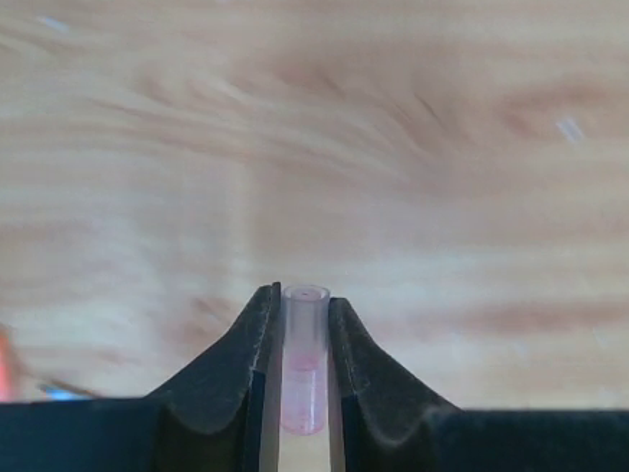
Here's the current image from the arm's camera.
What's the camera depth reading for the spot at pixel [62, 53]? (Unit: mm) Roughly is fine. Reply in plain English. The range from the camera to the spot at pixel [62, 53] is 219 millimeters.
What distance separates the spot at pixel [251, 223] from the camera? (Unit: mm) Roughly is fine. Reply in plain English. The estimated depth of the spot at pixel [251, 223] from the camera is 237 millimeters.
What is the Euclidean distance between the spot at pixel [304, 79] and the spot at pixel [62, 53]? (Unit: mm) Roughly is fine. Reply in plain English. A straight line from the spot at pixel [304, 79] to the spot at pixel [62, 53] would be 97 millimeters long.
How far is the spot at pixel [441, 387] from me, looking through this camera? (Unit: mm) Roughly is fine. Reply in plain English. The depth at the spot at pixel [441, 387] is 256 millimeters.
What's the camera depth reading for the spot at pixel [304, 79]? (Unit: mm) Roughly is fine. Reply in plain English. The distance from the camera to the spot at pixel [304, 79] is 233 millimeters.
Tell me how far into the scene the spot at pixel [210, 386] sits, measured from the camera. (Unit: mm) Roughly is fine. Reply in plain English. The z-distance from the camera to the spot at pixel [210, 386] is 85 millimeters.
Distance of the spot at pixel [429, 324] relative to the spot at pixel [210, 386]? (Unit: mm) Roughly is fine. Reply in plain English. The distance of the spot at pixel [210, 386] from the spot at pixel [429, 324] is about 181 millimeters.
